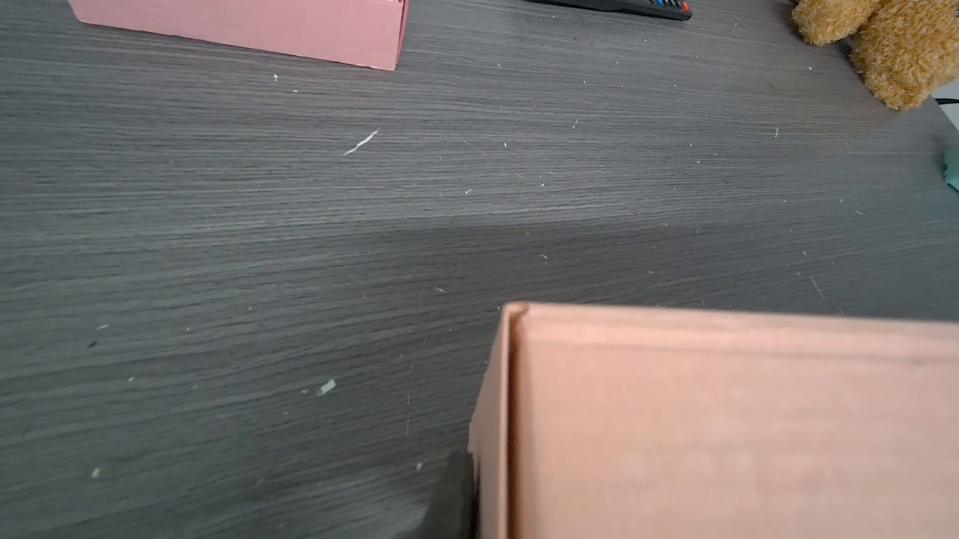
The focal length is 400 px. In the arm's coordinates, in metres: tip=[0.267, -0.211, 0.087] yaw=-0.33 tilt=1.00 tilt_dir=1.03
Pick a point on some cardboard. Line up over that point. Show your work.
Cardboard: pixel (766, 463)
Spot straight below the gripper: (483, 477)
Offset right in the image ≈ 0.023 m
Offset up in the image ≈ 0.001 m
Image right, in the arm's axes = (cos(yaw), sin(yaw)) = (cos(-0.33), sin(-0.33)) = (0.946, -0.324)
Image up, in the arm's axes = (-sin(yaw), cos(yaw)) = (0.324, 0.946)
Move = offset right × image right + offset up × image up = 0.023 × (0.946, -0.324) + 0.001 × (0.324, 0.946) = (0.022, -0.007) m
New position = tip + move = (0.267, -0.211) + (0.022, -0.007) = (0.289, -0.218) m
Length of the move = √(0.022² + (-0.007)²) = 0.023 m
Lined up already (within 0.02 m)? 0.023 ≥ 0.02, so no
